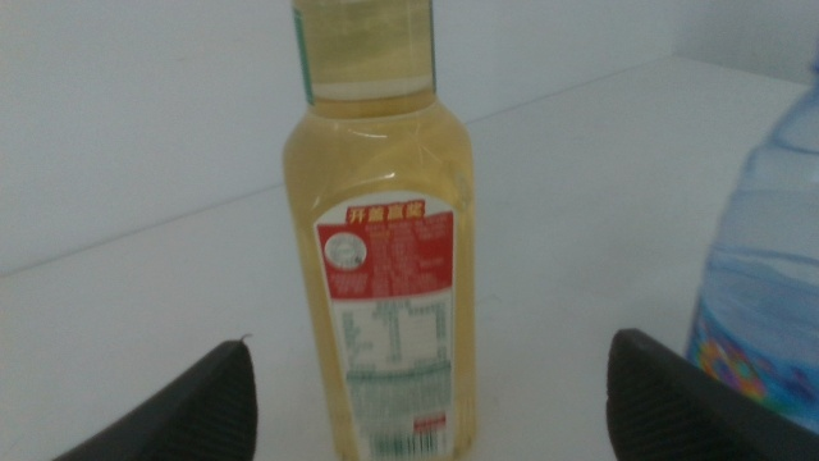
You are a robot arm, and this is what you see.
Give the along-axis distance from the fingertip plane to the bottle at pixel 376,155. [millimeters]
66 millimeters
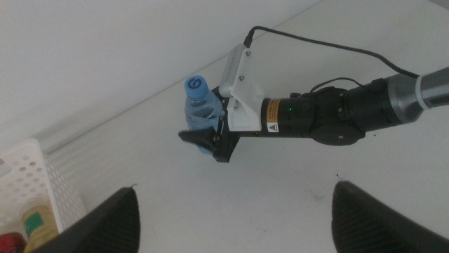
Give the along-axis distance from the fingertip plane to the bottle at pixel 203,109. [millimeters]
326 millimeters
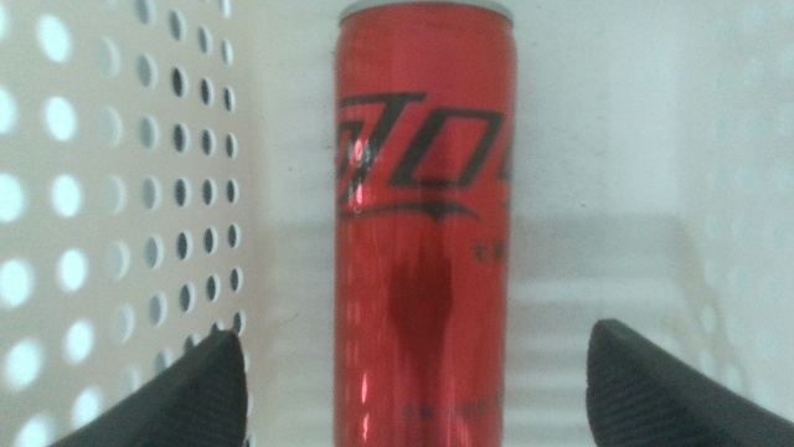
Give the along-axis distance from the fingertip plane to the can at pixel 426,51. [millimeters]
42 millimeters
